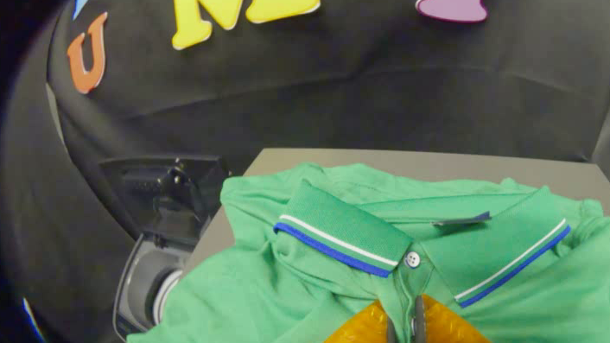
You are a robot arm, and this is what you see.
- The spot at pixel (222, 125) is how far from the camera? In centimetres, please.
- about 70.7 centimetres
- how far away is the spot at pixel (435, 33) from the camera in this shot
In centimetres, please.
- about 41.3 centimetres
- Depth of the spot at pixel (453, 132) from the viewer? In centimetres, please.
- about 52.6 centimetres
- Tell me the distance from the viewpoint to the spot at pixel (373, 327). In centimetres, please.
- about 10.2 centimetres
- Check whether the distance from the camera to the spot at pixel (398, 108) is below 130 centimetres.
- yep
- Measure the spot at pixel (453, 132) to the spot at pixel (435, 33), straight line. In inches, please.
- about 9.8 inches
